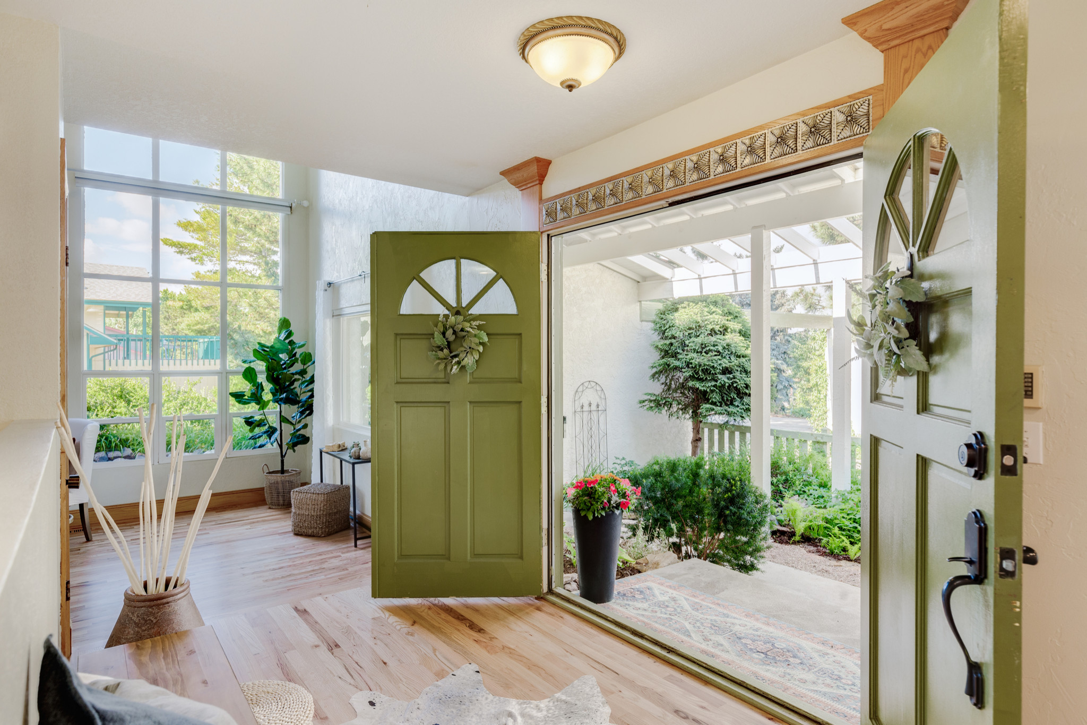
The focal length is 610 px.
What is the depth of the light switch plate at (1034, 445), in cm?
152.3
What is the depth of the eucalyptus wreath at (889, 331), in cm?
148.0
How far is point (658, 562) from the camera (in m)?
4.766
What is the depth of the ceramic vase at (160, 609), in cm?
243.0
